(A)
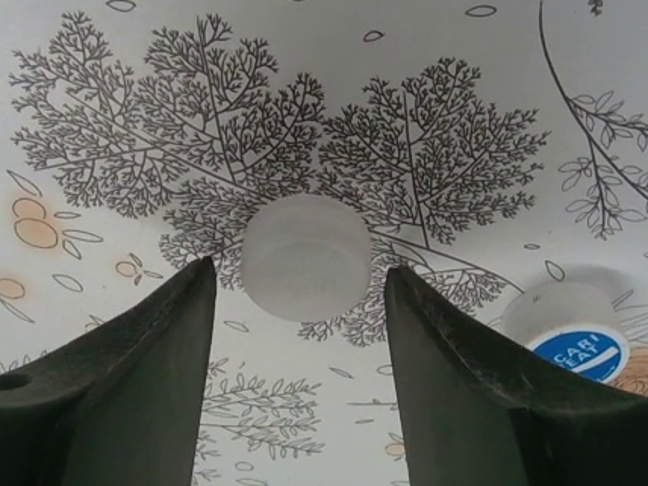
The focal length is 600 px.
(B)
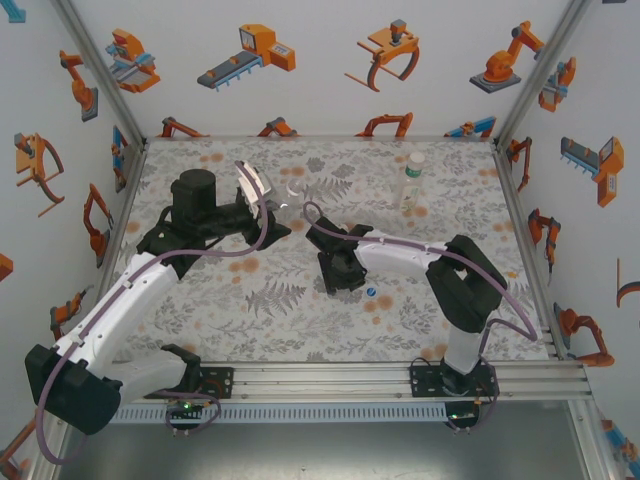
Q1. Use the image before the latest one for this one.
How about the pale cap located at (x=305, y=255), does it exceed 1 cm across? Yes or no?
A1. yes

